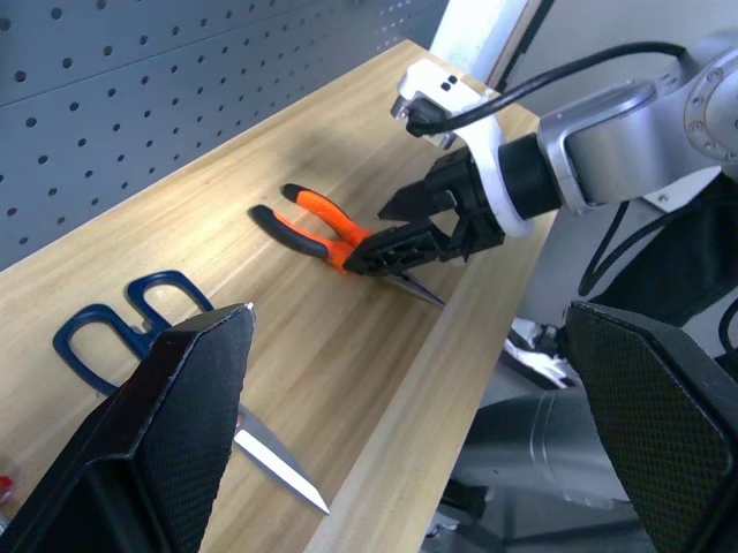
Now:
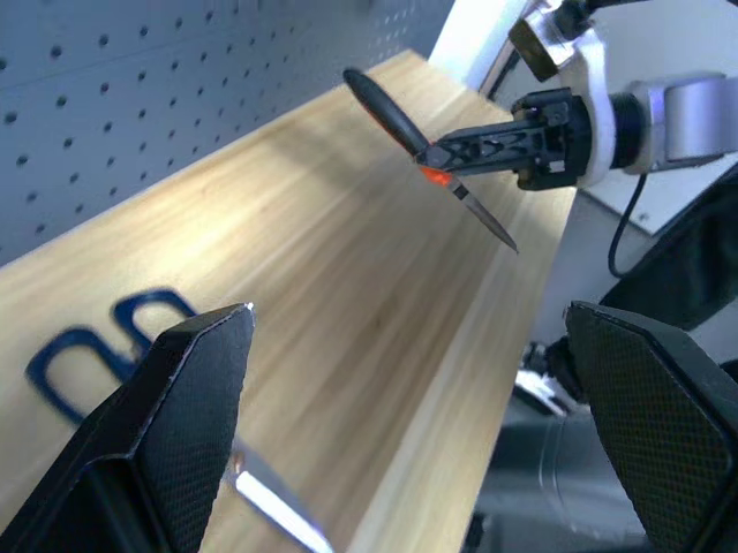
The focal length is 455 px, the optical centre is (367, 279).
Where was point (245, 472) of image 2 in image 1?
[243, 431]
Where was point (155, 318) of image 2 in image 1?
[163, 296]
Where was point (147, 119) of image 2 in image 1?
[151, 118]
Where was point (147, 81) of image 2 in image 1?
[149, 84]
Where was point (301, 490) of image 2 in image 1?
[294, 444]
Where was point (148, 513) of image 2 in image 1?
on the gripper
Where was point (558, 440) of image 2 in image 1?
[548, 414]
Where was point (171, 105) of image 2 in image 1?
[173, 104]
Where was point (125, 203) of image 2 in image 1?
[136, 196]
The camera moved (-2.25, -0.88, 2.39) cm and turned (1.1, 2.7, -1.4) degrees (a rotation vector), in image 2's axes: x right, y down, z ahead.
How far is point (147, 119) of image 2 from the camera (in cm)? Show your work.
Match in image 1: (151, 118)
Lens distortion: small
Corrected for the turn = (151, 118) rotated by (-1.1, -2.7, 1.4) degrees = (130, 119)
Disparity in x = 130 − 147 = -17 px
Pixels from centre = 130 − 367 = -237 px
Depth = (focal length × move right − pixels from centre × move ahead) ÷ disparity = (455 × (-2.25) − (-237) × 2.39) ÷ (-17) = (-1023.75 − (-566.43)) ÷ (-17) = -457.32 ÷ (-17) = 26.9 cm
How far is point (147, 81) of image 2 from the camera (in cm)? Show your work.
Match in image 1: (149, 84)
Lens distortion: small
Corrected for the turn = (149, 84) rotated by (-1.1, -2.7, 1.4) degrees = (129, 84)
Disparity in x = 129 − 147 = -18 px
Pixels from centre = 129 − 367 = -238 px
Depth = (focal length × move right − pixels from centre × move ahead) ÷ disparity = (455 × (-2.25) − (-238) × 2.39) ÷ (-18) = (-1023.75 − (-568.82)) ÷ (-18) = -454.93 ÷ (-18) = 25.3 cm
